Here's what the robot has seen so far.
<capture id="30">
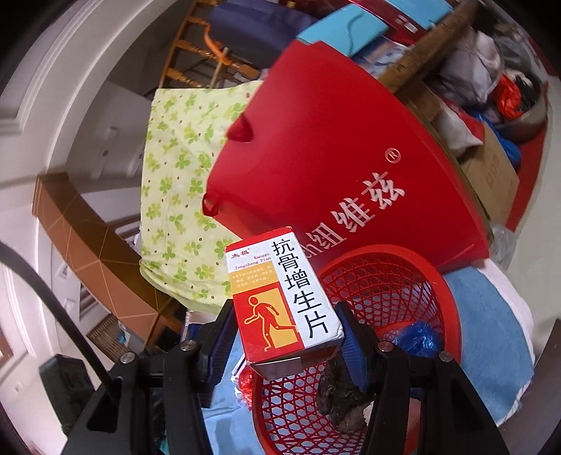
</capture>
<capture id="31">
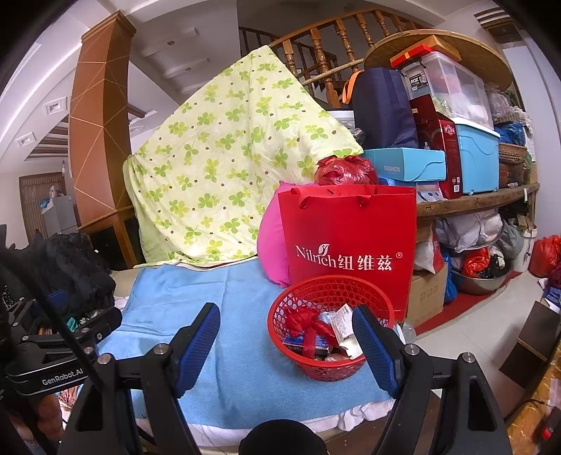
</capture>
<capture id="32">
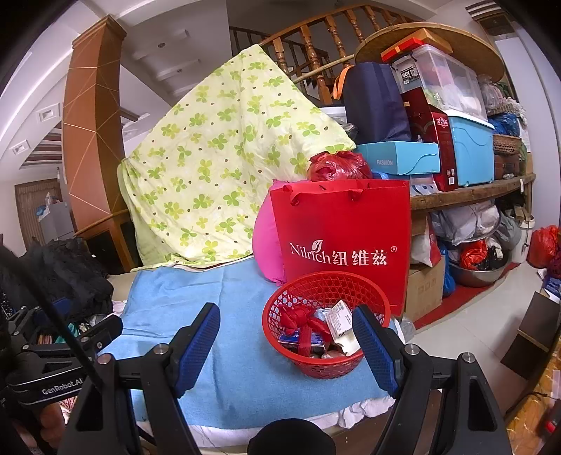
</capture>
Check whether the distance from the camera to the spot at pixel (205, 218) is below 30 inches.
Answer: No
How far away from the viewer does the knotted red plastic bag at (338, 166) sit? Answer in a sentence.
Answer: In camera coordinates, the knotted red plastic bag at (338, 166) has a depth of 23.8 inches.
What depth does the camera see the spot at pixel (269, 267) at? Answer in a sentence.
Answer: Relative to the camera, the spot at pixel (269, 267) sits at a depth of 30.4 inches.
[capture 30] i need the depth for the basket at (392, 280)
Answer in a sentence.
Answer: The camera sees the basket at (392, 280) at a depth of 8.6 inches.
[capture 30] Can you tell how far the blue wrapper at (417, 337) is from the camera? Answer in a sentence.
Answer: The estimated depth of the blue wrapper at (417, 337) from the camera is 7.4 inches.
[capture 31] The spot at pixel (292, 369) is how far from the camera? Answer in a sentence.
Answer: The range from the camera to the spot at pixel (292, 369) is 16.5 inches.
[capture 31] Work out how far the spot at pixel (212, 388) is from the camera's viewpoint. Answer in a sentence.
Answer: From where the picture was taken, the spot at pixel (212, 388) is about 14.9 inches away.
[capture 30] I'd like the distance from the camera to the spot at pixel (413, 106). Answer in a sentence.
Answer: In camera coordinates, the spot at pixel (413, 106) has a depth of 13.1 inches.
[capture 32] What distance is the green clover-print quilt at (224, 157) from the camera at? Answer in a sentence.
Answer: Relative to the camera, the green clover-print quilt at (224, 157) sits at a depth of 47.6 inches.
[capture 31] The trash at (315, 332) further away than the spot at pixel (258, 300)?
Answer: No
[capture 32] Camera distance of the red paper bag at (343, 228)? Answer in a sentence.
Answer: The depth of the red paper bag at (343, 228) is 17.3 inches.
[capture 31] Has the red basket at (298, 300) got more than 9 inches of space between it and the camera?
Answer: Yes
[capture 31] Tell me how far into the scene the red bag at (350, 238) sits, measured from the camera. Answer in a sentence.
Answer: Measured from the camera, the red bag at (350, 238) is 17.6 inches away.
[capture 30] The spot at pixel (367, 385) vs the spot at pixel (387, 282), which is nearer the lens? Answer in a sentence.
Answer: Looking at the spot at pixel (367, 385) and the spot at pixel (387, 282), what sits nearer the lens is the spot at pixel (367, 385).
